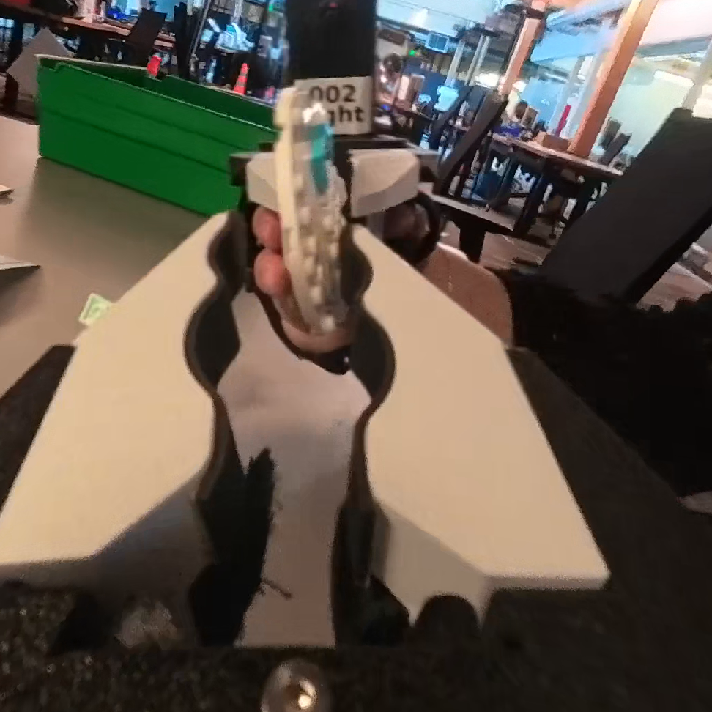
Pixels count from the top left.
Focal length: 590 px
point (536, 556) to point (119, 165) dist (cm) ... 60
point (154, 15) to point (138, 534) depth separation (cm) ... 404
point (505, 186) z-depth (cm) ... 500
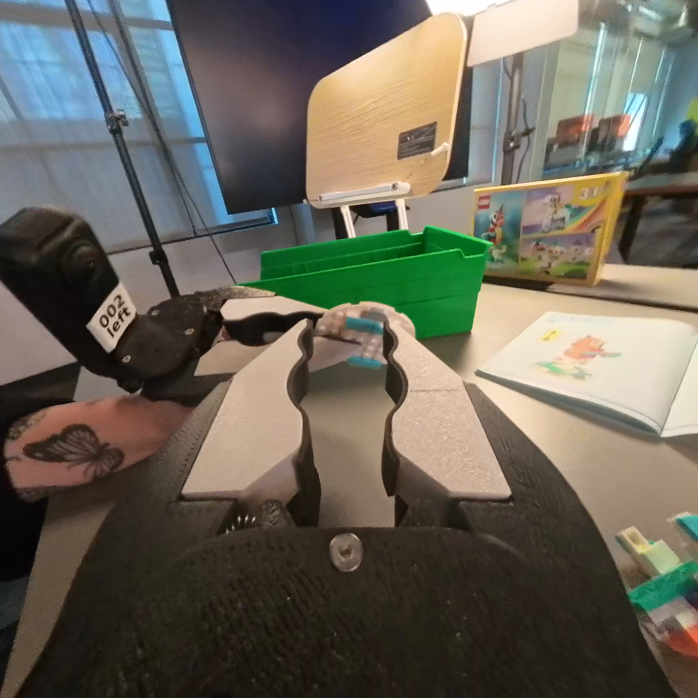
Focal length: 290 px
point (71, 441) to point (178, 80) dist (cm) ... 304
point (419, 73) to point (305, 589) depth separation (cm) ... 41
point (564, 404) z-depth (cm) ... 23
